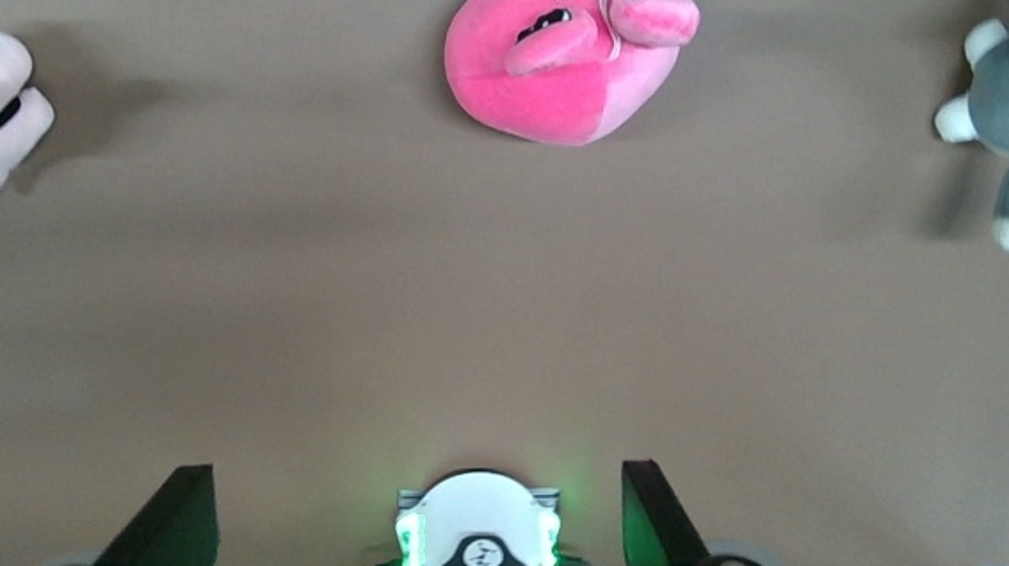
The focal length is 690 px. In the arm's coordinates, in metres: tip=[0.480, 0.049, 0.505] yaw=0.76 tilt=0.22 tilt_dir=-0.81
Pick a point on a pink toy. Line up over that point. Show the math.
Pink toy: pixel (565, 41)
Going straight down, the gripper lands at: (447, 107)
Gap right in the picture ≈ 0.082 m
Gap up in the picture ≈ 0.072 m
Picture right, in the arm's axes = (cos(yaw), sin(yaw)) = (cos(0.76), sin(0.76)) = (0.725, 0.689)
Picture up, in the arm's axes = (-sin(yaw), cos(yaw)) = (-0.689, 0.725)
Move = gap right * picture right + gap up * picture up = 0.082 * (0.725, 0.689) + 0.072 * (-0.689, 0.725) = (0.010, 0.109) m
Goal = tip + move = (0.480, 0.049) + (0.010, 0.109) = (0.490, 0.158) m
Length of the move = sqrt(0.010^2 + 0.109^2) = 0.109 m
Already lined up (within 0.02 m)? 0.109 >= 0.02, so no
